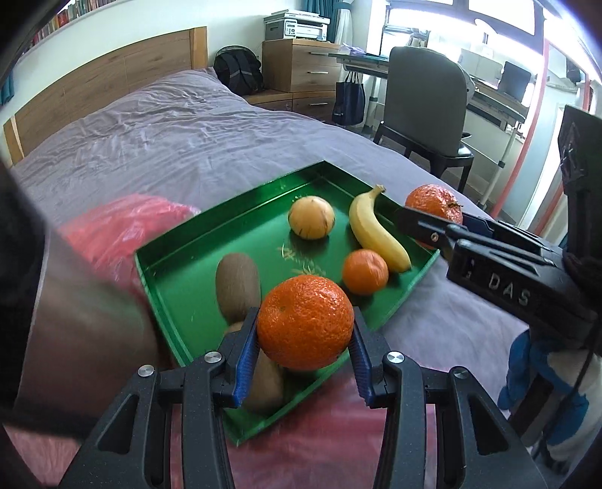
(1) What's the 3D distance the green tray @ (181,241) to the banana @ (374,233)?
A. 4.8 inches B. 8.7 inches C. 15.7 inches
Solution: B
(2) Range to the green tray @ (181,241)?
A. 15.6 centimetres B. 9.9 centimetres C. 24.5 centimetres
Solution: C
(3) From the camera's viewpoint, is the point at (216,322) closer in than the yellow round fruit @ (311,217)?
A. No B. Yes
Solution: B
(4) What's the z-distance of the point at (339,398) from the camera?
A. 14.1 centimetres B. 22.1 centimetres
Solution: A
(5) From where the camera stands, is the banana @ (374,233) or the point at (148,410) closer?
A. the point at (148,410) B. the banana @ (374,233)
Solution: A
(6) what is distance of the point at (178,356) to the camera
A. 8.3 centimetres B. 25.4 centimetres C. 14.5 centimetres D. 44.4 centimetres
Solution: C
